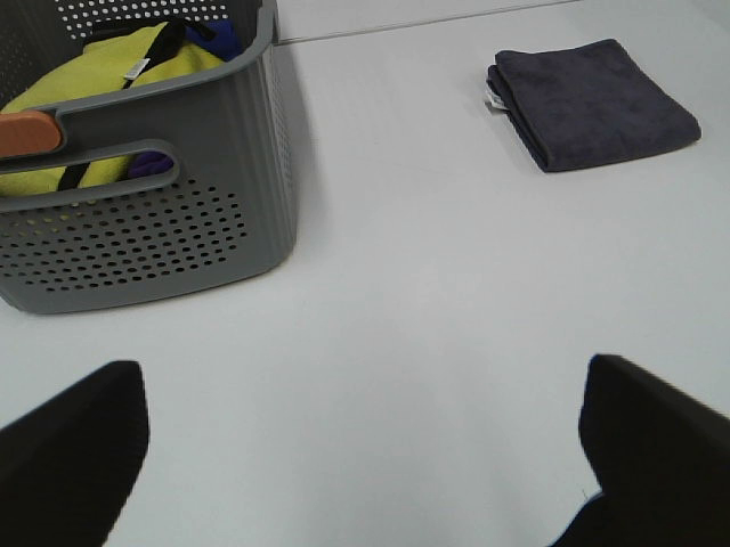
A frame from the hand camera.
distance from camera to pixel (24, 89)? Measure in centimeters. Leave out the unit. 54.6
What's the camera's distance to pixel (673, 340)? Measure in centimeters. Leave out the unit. 38.9
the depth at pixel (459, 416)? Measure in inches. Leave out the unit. 14.2
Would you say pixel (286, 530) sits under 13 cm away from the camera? No.
